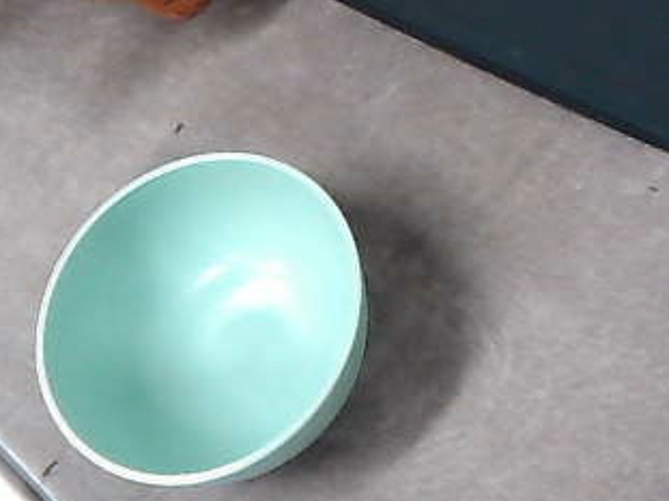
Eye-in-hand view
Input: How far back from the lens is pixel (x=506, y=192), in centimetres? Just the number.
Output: 36.6
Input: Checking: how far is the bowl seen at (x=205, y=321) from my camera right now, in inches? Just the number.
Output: 14.9
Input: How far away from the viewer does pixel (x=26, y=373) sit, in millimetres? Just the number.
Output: 400
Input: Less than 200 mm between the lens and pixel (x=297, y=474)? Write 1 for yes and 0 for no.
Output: 0
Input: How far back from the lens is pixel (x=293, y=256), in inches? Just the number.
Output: 14.4
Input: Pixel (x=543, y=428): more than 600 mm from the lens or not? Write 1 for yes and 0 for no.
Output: 0
